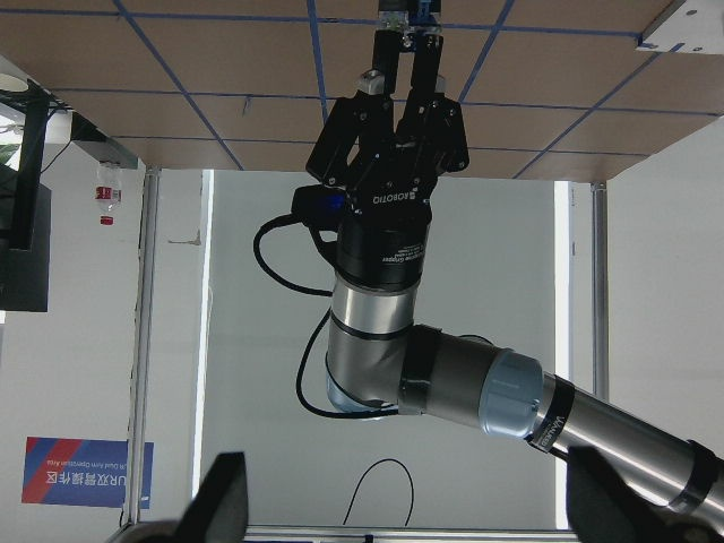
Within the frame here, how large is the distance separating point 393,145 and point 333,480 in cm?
236.4

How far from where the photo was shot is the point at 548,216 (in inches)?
102.39

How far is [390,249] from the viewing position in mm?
407

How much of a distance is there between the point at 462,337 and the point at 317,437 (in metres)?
2.156

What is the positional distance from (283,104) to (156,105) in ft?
0.780

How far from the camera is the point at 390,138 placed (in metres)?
0.381

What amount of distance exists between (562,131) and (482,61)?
35.9cm

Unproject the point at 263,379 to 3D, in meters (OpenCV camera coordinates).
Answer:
(-0.507, 0.537, 2.520)

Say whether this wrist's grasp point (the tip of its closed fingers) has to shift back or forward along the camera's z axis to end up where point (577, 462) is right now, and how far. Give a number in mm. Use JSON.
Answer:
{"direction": "back", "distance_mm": 21}

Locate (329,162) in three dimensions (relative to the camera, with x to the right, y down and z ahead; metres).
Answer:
(-0.027, -0.075, 0.370)

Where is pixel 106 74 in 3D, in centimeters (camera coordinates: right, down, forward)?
(-41.9, -31.1, 83.5)

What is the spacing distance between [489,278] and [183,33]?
81.59 inches

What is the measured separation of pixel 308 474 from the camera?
2.475m

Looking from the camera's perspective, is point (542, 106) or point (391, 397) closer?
point (391, 397)

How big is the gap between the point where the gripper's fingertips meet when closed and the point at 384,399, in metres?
0.330

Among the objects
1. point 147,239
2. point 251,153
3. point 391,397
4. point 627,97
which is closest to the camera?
point 391,397

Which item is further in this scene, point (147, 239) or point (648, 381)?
point (648, 381)

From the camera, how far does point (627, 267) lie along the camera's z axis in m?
2.643

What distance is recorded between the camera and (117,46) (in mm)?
751

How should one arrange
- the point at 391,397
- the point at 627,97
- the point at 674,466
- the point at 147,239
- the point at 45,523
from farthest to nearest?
the point at 45,523 > the point at 147,239 > the point at 627,97 > the point at 674,466 > the point at 391,397

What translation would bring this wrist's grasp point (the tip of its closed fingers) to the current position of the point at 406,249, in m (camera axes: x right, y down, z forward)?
(0.019, -0.075, 0.253)

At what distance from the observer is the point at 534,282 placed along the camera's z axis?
2572 mm

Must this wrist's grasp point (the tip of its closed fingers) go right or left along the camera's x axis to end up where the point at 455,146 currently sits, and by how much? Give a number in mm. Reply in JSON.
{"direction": "right", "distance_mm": 59}

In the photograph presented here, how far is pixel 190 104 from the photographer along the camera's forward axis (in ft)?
3.138

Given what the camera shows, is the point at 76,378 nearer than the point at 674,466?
No

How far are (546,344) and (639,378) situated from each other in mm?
514

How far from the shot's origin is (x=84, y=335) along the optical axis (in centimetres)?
250.3
